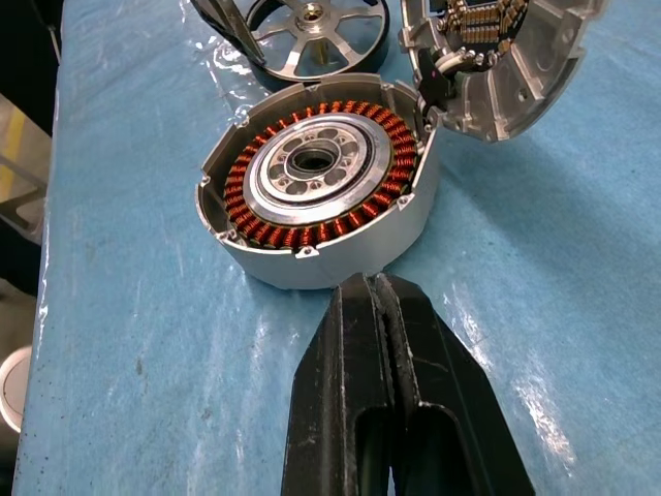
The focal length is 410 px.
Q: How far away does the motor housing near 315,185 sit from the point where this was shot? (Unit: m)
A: The depth is 0.151 m.
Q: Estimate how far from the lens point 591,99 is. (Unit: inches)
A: Around 6.6 in.
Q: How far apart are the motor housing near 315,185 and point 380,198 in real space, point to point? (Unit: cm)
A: approx 2.6 cm
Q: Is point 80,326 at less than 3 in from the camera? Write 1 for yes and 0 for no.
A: 0
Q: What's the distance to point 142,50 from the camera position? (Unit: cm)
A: Around 32.3 cm.
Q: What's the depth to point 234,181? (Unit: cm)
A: It's about 16.7 cm away.
